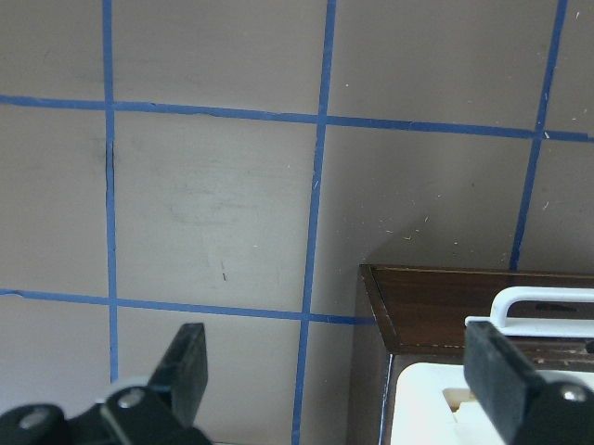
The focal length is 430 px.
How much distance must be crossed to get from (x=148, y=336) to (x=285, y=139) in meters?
0.297

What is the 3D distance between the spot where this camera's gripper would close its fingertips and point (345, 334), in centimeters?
38.9

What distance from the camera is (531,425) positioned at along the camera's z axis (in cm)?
8.1

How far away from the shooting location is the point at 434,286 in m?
0.448

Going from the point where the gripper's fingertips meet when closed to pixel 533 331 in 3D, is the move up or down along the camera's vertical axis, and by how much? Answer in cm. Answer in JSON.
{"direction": "down", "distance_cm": 5.2}

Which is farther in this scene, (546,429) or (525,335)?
(525,335)

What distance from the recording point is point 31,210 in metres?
0.512

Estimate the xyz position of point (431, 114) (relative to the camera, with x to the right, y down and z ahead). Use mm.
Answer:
(139, -118, 476)

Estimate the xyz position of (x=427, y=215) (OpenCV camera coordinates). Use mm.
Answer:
(142, -7, 499)

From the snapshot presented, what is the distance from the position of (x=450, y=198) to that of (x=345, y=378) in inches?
10.09

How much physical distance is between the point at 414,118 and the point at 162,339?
15.80 inches

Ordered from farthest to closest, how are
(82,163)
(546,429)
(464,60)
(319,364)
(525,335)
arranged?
1. (319,364)
2. (82,163)
3. (464,60)
4. (525,335)
5. (546,429)

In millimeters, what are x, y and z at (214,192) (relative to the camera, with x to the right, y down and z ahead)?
(-103, -34, 501)

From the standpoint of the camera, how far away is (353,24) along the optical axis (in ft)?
1.508

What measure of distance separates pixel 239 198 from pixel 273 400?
0.263m

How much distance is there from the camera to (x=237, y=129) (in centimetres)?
48.6

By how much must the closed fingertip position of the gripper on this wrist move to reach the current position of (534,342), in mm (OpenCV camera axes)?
(179, 62, 200)

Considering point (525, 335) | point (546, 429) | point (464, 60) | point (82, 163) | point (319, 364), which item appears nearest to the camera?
point (546, 429)

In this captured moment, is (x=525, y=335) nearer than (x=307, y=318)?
Yes

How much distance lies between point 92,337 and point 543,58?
61.7 cm

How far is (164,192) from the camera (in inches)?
19.80

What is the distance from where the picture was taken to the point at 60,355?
550mm

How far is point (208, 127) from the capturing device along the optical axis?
48.6 centimetres

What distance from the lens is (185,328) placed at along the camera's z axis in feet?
0.456

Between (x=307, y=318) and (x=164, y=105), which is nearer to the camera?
(x=164, y=105)

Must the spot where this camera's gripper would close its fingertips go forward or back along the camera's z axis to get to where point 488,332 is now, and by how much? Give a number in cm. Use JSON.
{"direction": "back", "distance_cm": 2.8}
